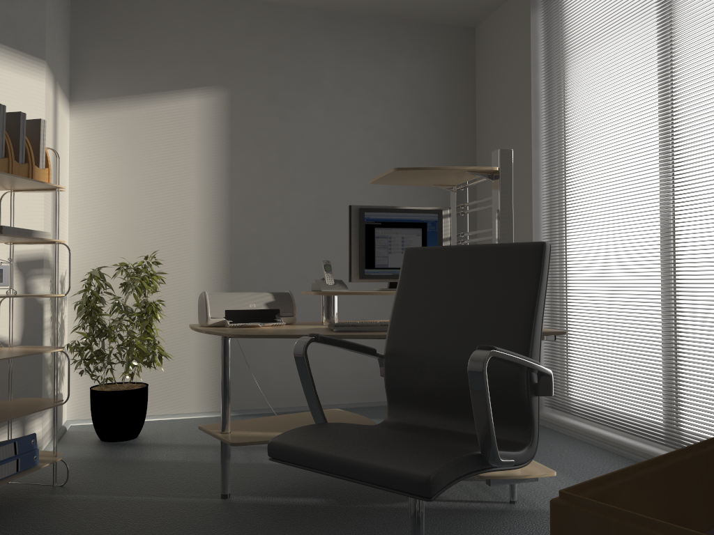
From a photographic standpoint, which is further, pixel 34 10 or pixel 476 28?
pixel 476 28

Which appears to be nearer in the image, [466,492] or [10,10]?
[466,492]

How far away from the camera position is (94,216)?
4149 millimetres

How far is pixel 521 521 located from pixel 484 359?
1.37 meters

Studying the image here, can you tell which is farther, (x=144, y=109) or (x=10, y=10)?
(x=144, y=109)

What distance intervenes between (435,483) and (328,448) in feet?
0.98

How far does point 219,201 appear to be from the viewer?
4.38 meters

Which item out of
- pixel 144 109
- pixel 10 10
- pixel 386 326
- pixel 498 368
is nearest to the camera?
pixel 498 368

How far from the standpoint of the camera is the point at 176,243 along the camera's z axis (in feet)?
14.1

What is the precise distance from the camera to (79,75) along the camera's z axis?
4146mm

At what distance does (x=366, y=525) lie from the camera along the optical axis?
2.37 m

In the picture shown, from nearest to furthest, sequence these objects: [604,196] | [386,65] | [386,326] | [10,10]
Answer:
[386,326] → [10,10] → [604,196] → [386,65]

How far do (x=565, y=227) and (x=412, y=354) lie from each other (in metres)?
2.42

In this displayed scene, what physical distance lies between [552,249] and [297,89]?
216 centimetres

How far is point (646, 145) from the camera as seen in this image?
3435 mm

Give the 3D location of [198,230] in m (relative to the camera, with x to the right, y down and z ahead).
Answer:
(-1.11, -0.26, 4.34)

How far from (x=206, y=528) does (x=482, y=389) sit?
1.49 metres

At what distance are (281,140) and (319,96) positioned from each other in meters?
0.45

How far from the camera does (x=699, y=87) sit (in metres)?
2.97

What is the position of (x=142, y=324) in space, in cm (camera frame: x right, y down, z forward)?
(-130, 35, 376)

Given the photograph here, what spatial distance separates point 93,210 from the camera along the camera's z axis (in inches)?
163

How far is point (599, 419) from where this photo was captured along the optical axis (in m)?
3.63

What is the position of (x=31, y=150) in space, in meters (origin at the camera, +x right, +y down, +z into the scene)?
(-1.44, -0.52, 2.73)
